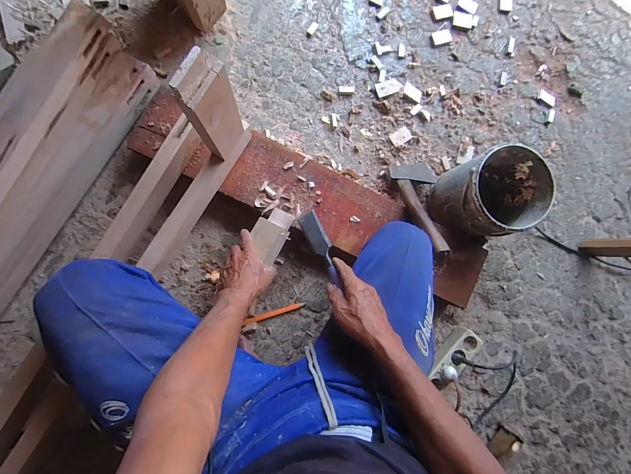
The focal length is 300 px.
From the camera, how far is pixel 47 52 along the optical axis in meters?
0.54

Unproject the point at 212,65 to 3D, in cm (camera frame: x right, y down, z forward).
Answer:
(-12.6, -21.1, 36.3)

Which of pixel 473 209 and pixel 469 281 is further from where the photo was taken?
pixel 469 281

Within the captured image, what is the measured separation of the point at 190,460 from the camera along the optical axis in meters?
0.26

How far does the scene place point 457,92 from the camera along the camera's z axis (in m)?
0.79

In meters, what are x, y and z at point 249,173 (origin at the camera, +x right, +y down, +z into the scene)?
(-0.142, -0.138, 0.638)

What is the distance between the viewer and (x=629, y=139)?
846 millimetres

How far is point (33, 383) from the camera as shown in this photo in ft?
1.64

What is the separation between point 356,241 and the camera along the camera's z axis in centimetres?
66.7

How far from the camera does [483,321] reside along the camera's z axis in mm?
773

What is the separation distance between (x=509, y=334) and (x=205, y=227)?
819 mm

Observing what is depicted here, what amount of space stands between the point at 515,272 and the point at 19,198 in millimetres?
1116

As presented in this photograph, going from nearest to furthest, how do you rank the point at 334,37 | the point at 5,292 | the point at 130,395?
the point at 130,395
the point at 5,292
the point at 334,37

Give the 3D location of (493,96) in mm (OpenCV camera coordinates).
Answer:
(485, -382, 805)

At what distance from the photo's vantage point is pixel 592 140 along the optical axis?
82.6 centimetres

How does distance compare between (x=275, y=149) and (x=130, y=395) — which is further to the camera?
(x=275, y=149)

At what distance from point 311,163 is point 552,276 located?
2.359 feet

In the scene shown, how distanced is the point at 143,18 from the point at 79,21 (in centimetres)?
14.0

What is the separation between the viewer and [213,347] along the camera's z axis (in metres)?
0.39

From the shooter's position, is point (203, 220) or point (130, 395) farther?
point (203, 220)

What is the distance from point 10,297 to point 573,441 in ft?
4.57

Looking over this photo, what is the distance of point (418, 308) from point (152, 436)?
408mm

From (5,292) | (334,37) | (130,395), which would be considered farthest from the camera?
(334,37)
